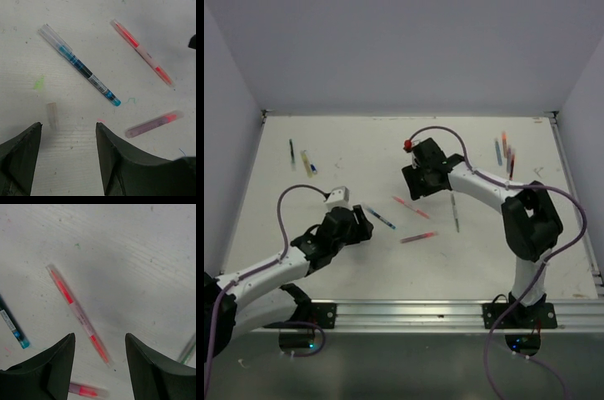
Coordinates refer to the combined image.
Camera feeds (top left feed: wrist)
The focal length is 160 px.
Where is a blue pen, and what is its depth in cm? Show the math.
Position in the image: (79, 69)
Edge pixels: (41, 26), (119, 105)
Size in pixels = √((119 - 41)² + (105 - 26)²) = 111 px
Actual size ≈ 14.2 cm
Distance = focal length × actual size / size in pixels = 160 × 14.2 / 111 = 20.5 cm
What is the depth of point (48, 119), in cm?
19.1
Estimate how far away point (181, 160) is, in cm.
3.7
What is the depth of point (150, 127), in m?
0.24
